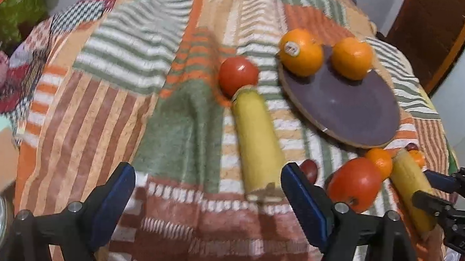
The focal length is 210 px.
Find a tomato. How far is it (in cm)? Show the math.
Pixel: (238, 72)
Edges: (219, 83), (254, 64)
Size in pixels = √((254 − 219)² + (83 − 64)²) = 40 px
True size ≈ 4.5 cm
Distance = focal length × true size ÷ size in pixels = 210 × 4.5 ÷ 40 = 23.6 cm
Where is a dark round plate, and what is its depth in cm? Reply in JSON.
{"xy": [359, 114], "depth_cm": 21.3}
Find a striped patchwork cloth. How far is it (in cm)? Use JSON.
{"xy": [126, 87], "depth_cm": 22.5}
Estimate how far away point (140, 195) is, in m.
0.143
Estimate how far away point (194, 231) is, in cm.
12.9
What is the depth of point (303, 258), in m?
0.114
